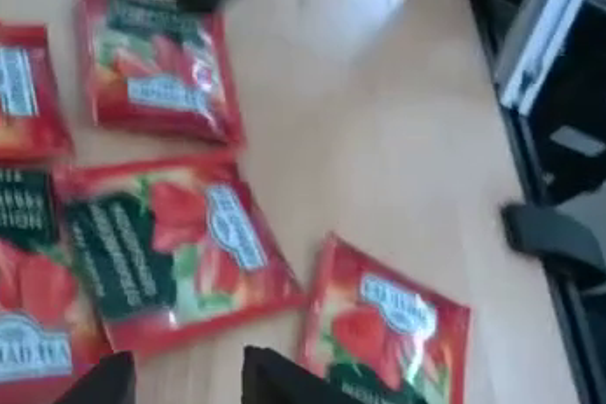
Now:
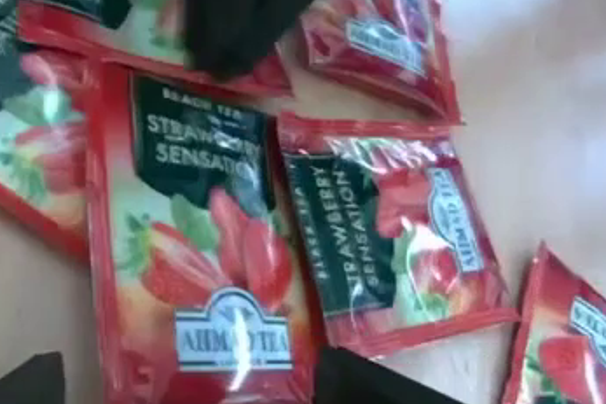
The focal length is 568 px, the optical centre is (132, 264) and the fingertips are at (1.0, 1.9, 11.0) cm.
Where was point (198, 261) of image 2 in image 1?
out of view
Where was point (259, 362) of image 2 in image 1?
[37, 371]
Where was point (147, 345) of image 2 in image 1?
out of view
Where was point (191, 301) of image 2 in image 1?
out of view
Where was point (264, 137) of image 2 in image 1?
[46, 190]
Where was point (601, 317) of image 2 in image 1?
[391, 288]
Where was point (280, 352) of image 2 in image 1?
[60, 360]
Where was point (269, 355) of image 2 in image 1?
[48, 363]
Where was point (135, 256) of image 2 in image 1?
out of view
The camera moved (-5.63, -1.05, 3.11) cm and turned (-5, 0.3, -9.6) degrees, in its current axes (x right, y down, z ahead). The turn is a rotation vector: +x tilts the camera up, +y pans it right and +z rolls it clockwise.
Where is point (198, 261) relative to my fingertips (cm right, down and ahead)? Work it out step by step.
In image 1: out of view, so can't triangulate
Depth ≈ 11.9 cm
Right of the camera = (x − centre x) × depth ÷ focal length = (198 − 132) × 11.9 ÷ 568 = 1.4 cm
Down from the camera = (y − centre y) × depth ÷ focal length = (261 − 264) × 11.9 ÷ 568 = -0.1 cm
Offset = (right, down, depth) − fingertips = (1.4, -0.1, 11.9) − (1.0, 1.9, 11.0) = (0.4, -2.0, 0.9) cm
Between the fingers? no
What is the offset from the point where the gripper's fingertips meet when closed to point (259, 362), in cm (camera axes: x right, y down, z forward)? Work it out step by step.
In image 1: (37, 371)
Lens distortion: small
Corrected for the turn = (37, 371) rotated by (5, -0.3, 9.6) degrees = (23, 303)
Parallax in x = 23 − 259 = -236 px
Pixels from centre = 23 − 132 = -109 px
Depth = (focal length × move right − pixels from centre × move ahead) ÷ parallax = (568 × (-5.63) − (-109) × 3.11) ÷ (-236) = (-3197.84 − (-338.99)) ÷ (-236) = -2858.85 ÷ (-236) = 12.1 cm
Right of the camera = (x − centre x) × depth ÷ focal length = (259 − 132) × 12.1 ÷ 568 = 2.7 cm
Down from the camera = (y − centre y) × depth ÷ focal length = (362 − 264) × 12.1 ÷ 568 = 2.1 cm
Offset = (right, down, depth) − fingertips = (2.7, 2.1, 12.1) − (1.0, 1.9, 11.0) = (1.7, 0.2, 1.1) cm
Between the fingers? maybe
